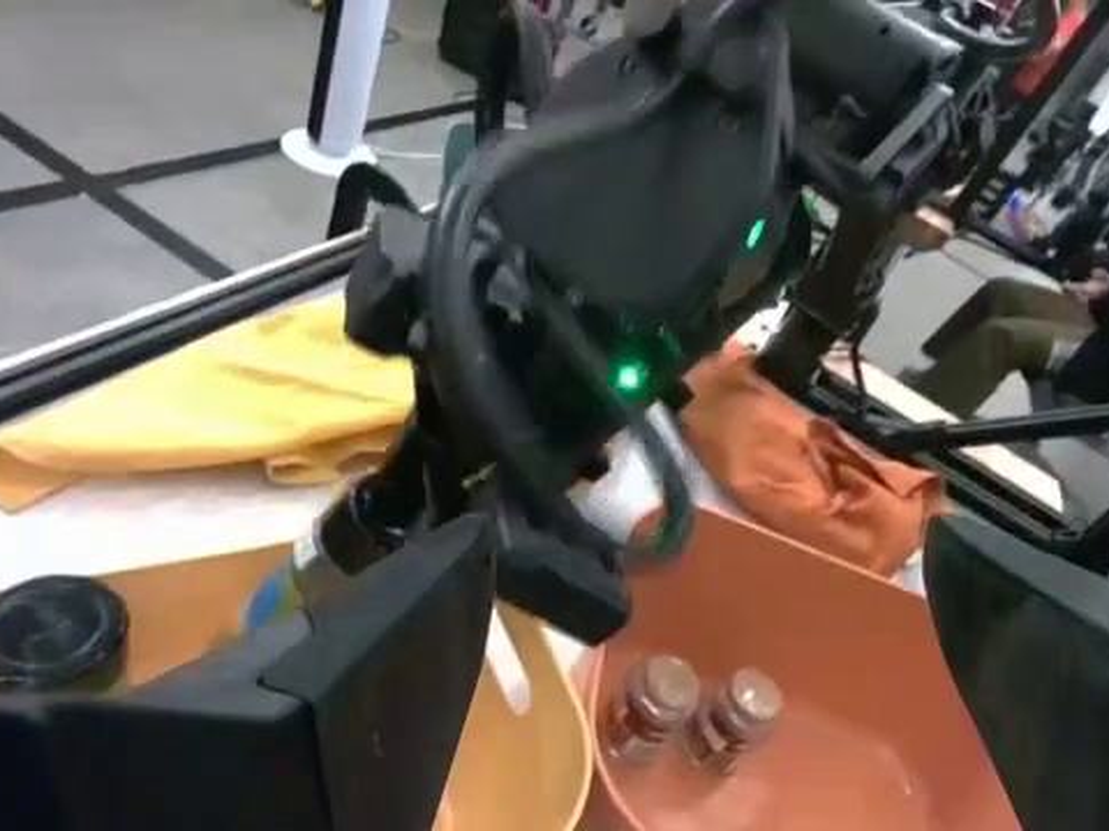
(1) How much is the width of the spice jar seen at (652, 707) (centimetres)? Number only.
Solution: 3.6
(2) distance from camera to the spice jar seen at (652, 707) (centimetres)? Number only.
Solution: 39.0
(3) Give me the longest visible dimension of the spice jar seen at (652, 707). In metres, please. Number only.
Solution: 0.063
